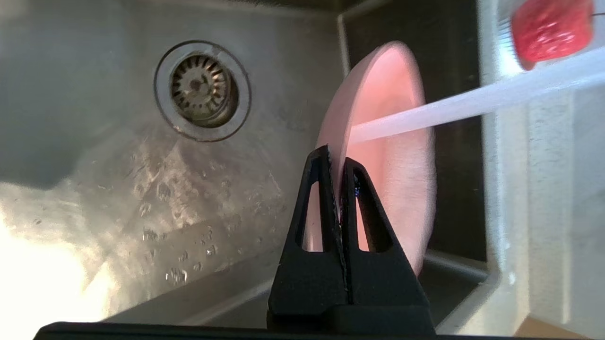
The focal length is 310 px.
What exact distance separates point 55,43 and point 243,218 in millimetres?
266

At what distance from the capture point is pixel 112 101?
0.315m

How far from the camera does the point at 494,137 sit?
371 millimetres

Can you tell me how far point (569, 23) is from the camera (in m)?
0.316

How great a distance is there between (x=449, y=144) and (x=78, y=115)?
16.98 inches

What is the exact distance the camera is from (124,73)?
32.0cm

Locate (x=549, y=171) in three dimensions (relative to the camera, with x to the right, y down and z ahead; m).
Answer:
(0.340, -0.003, 0.420)

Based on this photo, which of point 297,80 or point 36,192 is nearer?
point 36,192

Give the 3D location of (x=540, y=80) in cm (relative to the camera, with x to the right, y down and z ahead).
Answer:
(8.6, -3.4, 11.1)

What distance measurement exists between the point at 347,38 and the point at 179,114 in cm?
29.6

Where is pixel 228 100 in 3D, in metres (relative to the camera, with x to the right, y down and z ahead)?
(-0.096, -0.094, 0.393)

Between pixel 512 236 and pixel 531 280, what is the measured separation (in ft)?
0.303

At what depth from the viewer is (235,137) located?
0.400m

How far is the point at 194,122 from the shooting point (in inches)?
14.49

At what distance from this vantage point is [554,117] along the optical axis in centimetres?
40.5

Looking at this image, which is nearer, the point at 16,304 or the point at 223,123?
the point at 16,304

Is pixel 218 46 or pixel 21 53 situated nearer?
pixel 21 53

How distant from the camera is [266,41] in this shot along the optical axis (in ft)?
1.385

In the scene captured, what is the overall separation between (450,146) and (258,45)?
293mm

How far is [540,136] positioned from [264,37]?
404 mm

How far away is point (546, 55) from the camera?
34.2 cm
